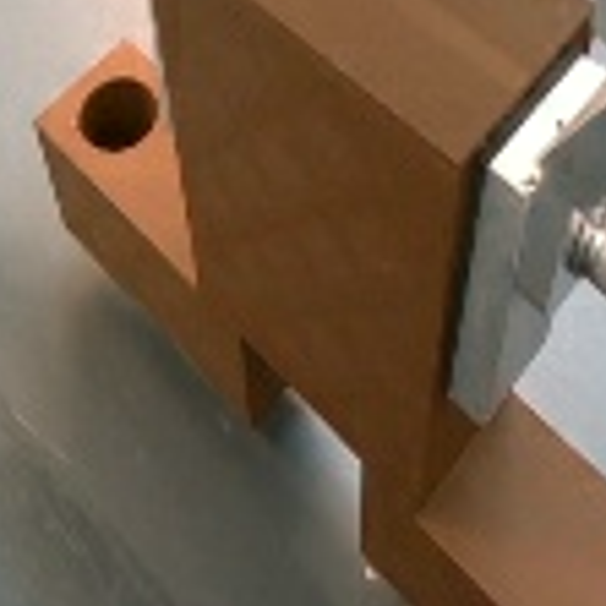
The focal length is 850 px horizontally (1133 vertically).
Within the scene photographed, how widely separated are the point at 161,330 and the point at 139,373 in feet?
0.038

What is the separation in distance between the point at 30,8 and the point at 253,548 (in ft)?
0.548

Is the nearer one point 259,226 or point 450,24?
point 450,24

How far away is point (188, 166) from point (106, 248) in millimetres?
67

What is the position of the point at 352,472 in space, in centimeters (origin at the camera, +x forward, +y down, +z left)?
(21.7, 3.3, -1.3)

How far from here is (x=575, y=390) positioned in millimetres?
227

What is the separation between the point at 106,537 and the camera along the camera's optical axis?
20.8cm

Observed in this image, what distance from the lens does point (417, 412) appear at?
139 mm

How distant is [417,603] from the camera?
178mm

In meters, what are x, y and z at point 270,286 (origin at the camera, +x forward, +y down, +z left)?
(0.157, -0.002, 0.006)

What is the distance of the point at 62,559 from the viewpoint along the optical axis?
183mm

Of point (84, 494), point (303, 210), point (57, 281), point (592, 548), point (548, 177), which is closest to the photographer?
point (548, 177)

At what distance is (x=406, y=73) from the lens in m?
0.111

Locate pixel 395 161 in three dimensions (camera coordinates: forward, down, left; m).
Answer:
(0.113, -0.014, -0.012)

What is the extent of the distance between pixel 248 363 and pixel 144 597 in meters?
0.049

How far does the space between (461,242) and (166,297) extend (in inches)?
4.11

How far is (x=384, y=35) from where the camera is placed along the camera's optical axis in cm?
11.5

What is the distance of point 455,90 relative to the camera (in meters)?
0.110

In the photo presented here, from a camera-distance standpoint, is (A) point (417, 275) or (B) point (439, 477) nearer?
(A) point (417, 275)

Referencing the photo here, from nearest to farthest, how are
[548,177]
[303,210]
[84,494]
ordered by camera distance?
1. [548,177]
2. [303,210]
3. [84,494]

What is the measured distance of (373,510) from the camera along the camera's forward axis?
0.562 ft

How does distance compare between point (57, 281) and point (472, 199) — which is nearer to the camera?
point (472, 199)

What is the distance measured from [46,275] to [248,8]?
14.2 centimetres
